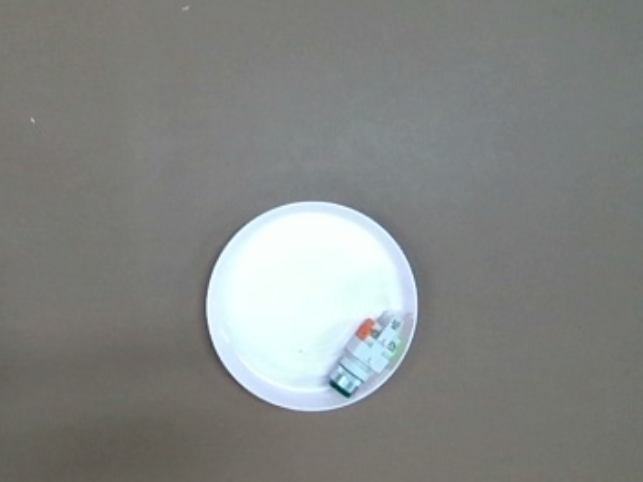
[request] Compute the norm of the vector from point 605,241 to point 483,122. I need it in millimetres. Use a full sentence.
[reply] Taking depth into account, point 605,241 and point 483,122 are 153 mm apart.
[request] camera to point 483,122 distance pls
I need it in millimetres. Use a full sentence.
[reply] Point 483,122 appears at a camera distance of 653 mm.
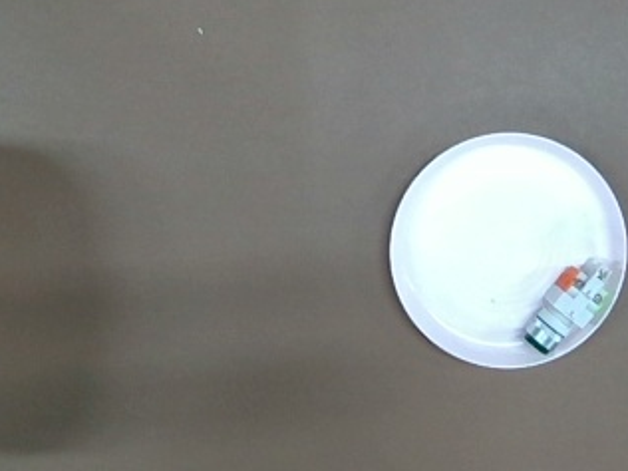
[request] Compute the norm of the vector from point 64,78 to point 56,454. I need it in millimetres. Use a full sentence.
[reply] Taking depth into account, point 64,78 and point 56,454 are 309 mm apart.
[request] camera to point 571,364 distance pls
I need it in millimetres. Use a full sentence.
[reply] Point 571,364 appears at a camera distance of 606 mm.
